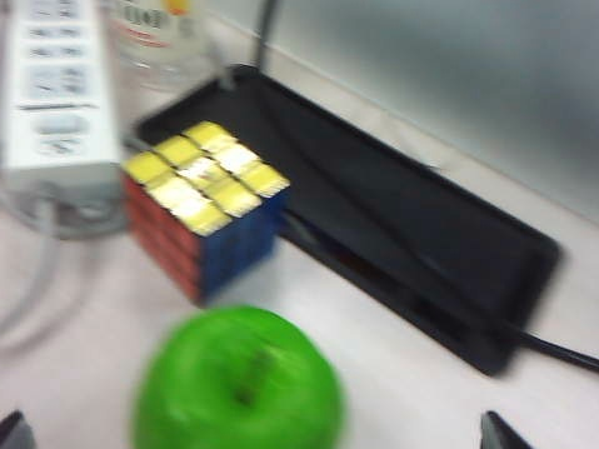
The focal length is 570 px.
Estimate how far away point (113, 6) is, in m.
0.37
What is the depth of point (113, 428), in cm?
24.5
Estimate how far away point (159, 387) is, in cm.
19.5
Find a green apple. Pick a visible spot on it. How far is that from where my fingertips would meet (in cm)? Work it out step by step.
Where the fingertips would meet: at (254, 418), depth: about 9.6 cm
Green apple: at (239, 405), depth: about 19.3 cm
Ahead = object depth - fingertip depth = 19.3 - 9.6 = 9.7 cm
Right of the fingertips: about -1.4 cm
Down from the fingertips: about 3.4 cm
Straight-line distance = sqrt(ahead^2 + right^2 + down^2) = sqrt(9.7^2 + (-1.4)^2 + 3.4^2) = 10.4 cm
